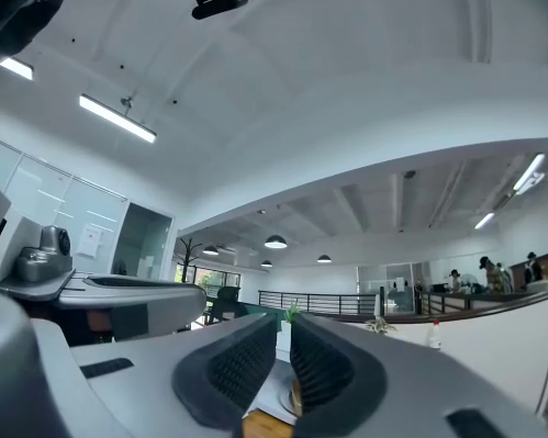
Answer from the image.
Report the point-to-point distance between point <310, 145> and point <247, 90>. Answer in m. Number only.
1.3
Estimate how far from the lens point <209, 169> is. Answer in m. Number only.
3.2
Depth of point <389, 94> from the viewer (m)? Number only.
1.3
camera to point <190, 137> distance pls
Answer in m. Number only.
2.8
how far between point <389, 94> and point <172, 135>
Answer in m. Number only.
3.3
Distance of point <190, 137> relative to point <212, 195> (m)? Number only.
1.3
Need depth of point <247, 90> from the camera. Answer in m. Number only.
2.1
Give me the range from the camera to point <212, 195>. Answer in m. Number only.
2.6
